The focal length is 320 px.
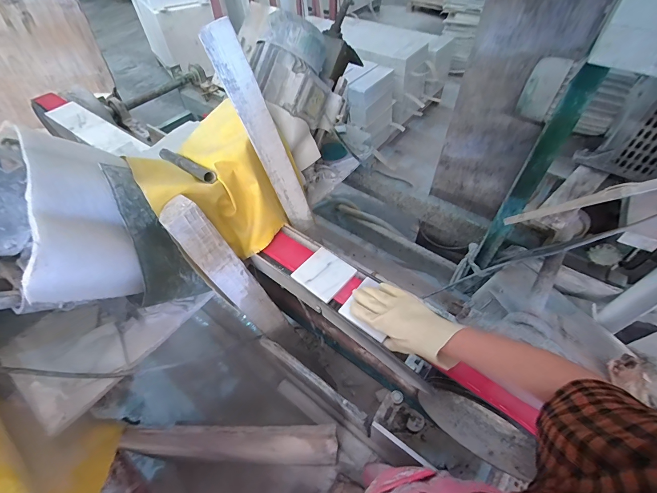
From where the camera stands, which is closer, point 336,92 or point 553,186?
point 336,92

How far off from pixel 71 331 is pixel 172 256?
31.9 centimetres

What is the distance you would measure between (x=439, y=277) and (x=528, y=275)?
1.720ft

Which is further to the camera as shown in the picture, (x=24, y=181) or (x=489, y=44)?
(x=489, y=44)

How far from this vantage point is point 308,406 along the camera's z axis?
3.465 feet

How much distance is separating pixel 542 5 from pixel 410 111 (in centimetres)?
129.6

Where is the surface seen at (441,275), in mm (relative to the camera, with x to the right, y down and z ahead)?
(517, 134, 1477)

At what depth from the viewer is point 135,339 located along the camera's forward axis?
669mm

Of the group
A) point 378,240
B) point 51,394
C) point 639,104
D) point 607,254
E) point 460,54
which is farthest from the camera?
point 460,54

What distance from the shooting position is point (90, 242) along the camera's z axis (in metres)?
0.475

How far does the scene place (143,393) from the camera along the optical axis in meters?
1.328

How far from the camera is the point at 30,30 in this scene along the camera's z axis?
1.843m

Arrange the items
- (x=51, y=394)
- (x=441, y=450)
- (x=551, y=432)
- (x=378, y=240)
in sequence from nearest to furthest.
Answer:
1. (x=551, y=432)
2. (x=51, y=394)
3. (x=441, y=450)
4. (x=378, y=240)

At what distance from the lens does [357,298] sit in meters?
0.631

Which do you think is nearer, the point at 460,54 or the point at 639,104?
the point at 639,104

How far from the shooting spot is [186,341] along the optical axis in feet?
4.562

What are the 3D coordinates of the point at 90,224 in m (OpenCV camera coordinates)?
(-0.355, -0.033, 0.482)

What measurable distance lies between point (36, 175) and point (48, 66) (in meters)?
2.227

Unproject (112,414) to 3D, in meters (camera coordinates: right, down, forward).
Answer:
(-0.853, 0.661, 1.272)

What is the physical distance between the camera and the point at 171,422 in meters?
1.297

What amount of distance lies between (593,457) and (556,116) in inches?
23.68

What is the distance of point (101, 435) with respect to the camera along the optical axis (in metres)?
0.644

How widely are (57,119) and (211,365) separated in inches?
41.66
